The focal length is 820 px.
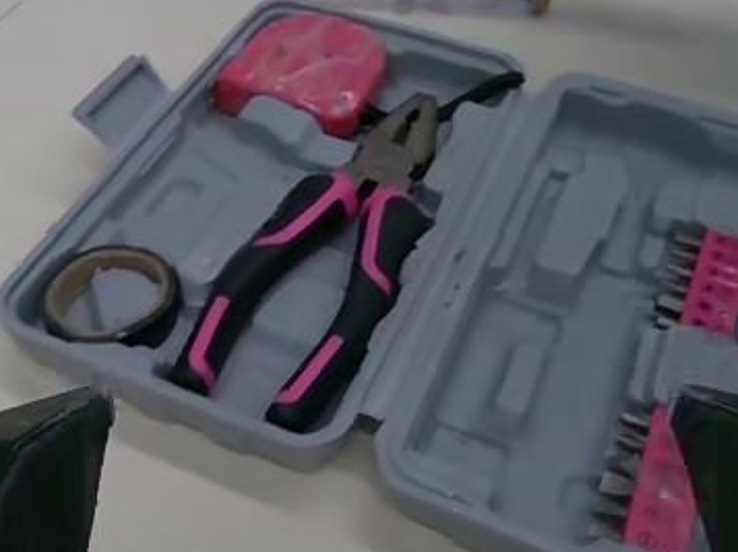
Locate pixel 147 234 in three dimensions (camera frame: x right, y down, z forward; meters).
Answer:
(-0.076, -0.014, 0.278)

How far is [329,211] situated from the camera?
0.277 meters

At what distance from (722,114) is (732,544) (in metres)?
0.260

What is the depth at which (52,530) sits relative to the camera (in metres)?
0.076

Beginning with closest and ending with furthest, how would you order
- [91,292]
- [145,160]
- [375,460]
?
1. [375,460]
2. [91,292]
3. [145,160]

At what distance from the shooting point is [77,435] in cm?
8.6

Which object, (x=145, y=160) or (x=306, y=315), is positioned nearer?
(x=306, y=315)

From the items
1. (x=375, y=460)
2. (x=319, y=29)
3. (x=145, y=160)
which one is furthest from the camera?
(x=319, y=29)

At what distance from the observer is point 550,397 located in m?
0.242

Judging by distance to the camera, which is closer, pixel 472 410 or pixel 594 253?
pixel 472 410

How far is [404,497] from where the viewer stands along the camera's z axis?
0.691ft

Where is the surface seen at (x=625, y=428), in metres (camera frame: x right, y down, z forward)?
(0.073, 0.044, 0.234)

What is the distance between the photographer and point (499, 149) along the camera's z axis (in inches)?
11.83

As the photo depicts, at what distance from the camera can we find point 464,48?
339mm

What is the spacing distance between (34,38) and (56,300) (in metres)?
0.176

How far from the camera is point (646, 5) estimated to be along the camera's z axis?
398 mm

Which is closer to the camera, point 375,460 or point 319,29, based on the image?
point 375,460

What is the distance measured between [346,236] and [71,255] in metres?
0.092

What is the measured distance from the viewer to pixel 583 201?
0.289 metres

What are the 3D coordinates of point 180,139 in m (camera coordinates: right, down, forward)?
(-0.071, -0.051, 0.309)

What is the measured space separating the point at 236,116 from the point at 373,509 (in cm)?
17.0

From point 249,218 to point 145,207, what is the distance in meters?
0.037

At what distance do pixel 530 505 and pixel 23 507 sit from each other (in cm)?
17.2
